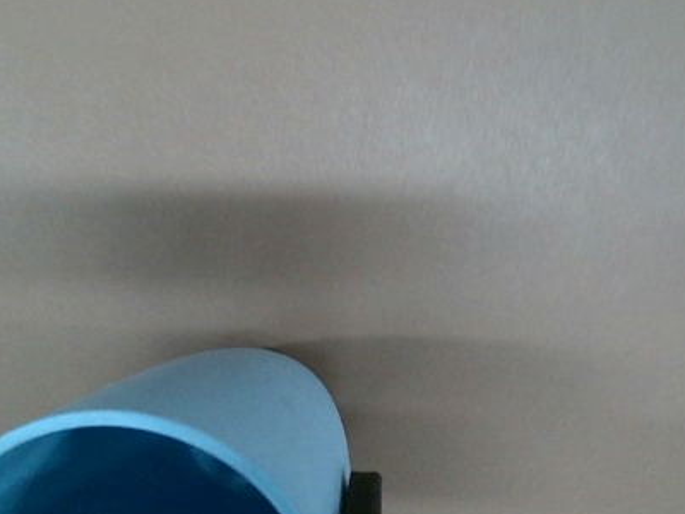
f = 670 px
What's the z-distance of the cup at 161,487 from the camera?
195 mm.

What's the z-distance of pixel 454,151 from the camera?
209 mm.

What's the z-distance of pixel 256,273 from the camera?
218 mm.

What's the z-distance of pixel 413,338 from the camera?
217 mm.

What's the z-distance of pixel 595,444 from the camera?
216 mm.

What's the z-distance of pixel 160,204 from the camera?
218 mm.

